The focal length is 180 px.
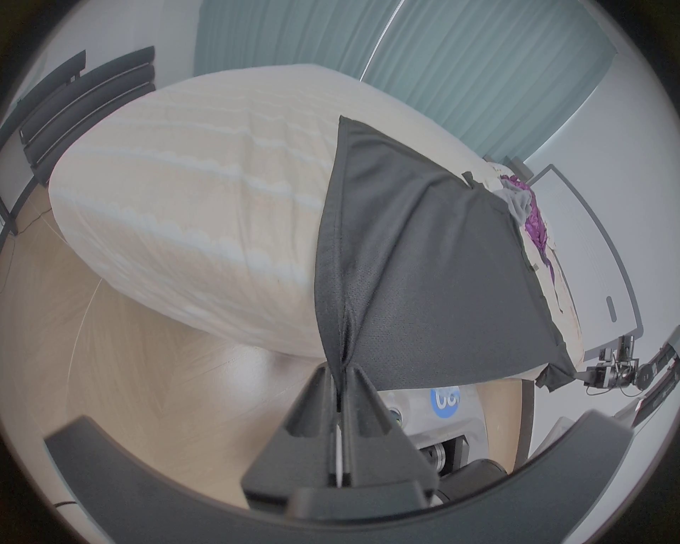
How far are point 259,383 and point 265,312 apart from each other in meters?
0.38

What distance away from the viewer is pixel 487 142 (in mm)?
1193

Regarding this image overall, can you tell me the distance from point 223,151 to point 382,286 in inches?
8.60

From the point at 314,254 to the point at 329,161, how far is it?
13.9 cm

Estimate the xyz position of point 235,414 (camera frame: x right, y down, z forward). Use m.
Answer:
(-0.266, 0.364, 0.357)

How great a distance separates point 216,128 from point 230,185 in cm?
12.6

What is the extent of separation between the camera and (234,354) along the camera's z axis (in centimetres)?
42.5

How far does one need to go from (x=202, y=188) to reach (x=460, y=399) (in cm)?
57.5

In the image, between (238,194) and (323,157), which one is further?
(323,157)

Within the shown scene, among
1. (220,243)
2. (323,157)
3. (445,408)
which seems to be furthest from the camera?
(445,408)

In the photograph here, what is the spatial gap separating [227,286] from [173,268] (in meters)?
0.06

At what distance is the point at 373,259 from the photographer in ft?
0.53

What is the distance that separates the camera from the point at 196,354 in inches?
15.07

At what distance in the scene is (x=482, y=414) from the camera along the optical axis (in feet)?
1.08

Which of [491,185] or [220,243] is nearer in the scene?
[220,243]

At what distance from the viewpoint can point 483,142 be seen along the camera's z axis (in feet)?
3.98

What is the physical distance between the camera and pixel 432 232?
20.9 cm

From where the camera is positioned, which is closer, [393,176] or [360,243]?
[360,243]

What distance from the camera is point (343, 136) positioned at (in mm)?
238

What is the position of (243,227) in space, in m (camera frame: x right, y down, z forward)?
(-0.077, -0.036, 0.136)

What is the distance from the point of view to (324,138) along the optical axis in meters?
0.24

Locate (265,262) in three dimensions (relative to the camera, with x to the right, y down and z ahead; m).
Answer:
(-0.058, -0.007, 0.138)

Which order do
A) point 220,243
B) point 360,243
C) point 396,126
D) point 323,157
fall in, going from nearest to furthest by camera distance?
point 220,243 < point 360,243 < point 323,157 < point 396,126
